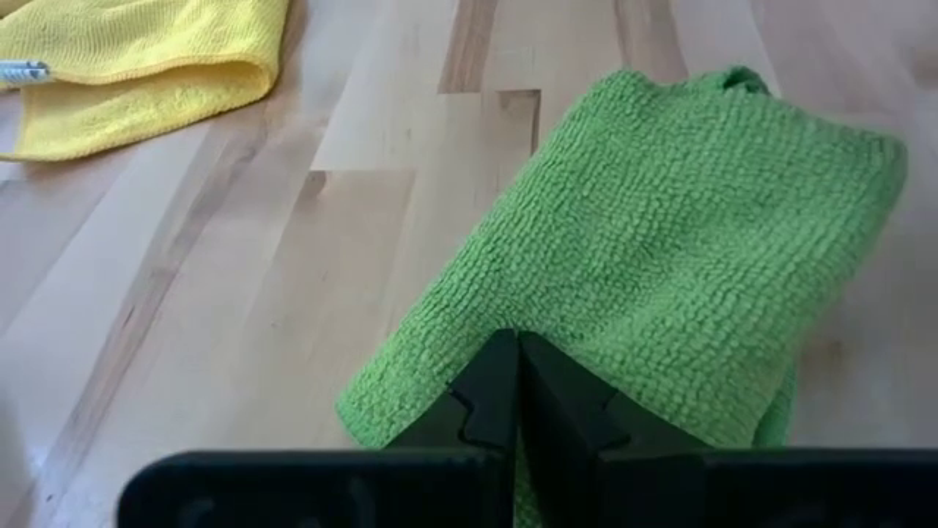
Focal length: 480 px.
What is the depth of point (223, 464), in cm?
3.4
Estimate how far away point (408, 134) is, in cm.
18.6
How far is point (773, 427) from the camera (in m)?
0.106
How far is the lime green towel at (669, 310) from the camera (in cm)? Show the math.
True span ≈ 7.2 cm
Edges: (482, 222), (790, 368)
Apparent span = √((790 − 482)² + (368 − 222)²) = 341 px
Distance from the camera = focal length × true span ÷ apparent span = 480 × 7.2 ÷ 341 = 10.1 cm
